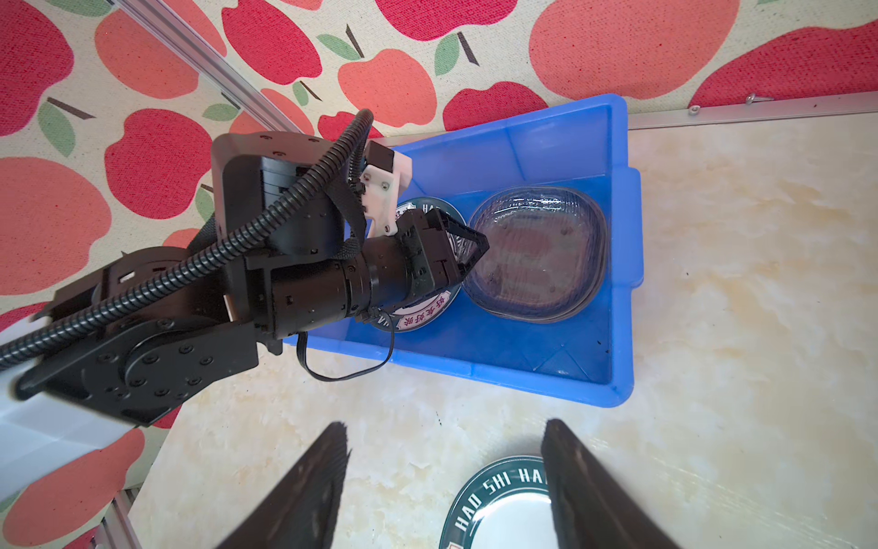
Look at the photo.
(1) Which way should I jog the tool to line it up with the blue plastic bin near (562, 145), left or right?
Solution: Right
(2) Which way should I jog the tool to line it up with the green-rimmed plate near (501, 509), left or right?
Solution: Right
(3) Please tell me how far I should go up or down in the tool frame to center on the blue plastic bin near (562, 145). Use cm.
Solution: Up: 4.5 cm
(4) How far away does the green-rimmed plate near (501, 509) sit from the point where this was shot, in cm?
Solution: Around 27.7 cm
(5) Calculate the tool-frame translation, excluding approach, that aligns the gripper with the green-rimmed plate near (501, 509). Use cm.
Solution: Right: 5.4 cm, down: 22.4 cm
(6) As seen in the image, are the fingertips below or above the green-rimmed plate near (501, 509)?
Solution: Above
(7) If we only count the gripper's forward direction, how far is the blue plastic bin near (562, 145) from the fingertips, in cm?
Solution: Around 27.4 cm
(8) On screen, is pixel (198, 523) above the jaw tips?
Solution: No
